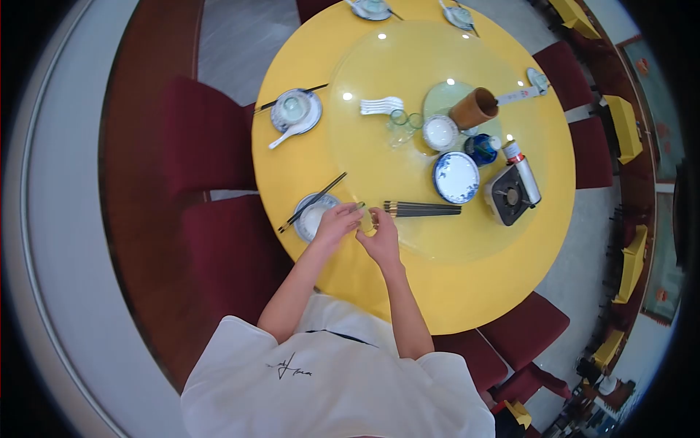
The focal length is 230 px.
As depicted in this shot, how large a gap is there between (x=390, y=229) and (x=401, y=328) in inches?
8.69

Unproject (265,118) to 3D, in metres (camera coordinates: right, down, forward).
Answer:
(-0.268, -0.317, 0.645)

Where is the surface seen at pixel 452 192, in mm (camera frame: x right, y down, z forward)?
(325, -73, 643)

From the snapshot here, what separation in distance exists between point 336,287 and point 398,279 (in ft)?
0.971

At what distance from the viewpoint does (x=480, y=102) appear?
49.9cm

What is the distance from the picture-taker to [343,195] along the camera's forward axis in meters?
0.664

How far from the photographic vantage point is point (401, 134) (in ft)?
2.072

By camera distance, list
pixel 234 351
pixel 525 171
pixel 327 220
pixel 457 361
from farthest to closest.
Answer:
pixel 525 171 > pixel 327 220 > pixel 457 361 > pixel 234 351

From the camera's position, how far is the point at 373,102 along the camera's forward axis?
63.4 centimetres

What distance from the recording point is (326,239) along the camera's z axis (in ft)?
1.588

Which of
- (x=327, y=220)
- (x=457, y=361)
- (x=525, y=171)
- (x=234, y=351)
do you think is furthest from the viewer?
(x=525, y=171)

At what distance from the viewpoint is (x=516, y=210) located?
60.6cm

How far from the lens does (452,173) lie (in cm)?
63.9

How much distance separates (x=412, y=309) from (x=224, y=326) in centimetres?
37.2

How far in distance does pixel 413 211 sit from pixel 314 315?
0.413m

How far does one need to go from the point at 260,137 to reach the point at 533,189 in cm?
94.7

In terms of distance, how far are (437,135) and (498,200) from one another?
0.281m

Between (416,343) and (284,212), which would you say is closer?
(416,343)

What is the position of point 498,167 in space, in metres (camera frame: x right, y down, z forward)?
(0.552, -0.180, 0.677)

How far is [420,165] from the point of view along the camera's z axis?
0.669m

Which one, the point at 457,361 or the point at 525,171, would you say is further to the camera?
the point at 525,171

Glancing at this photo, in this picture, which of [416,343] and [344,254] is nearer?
[416,343]

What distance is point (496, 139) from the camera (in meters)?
0.551
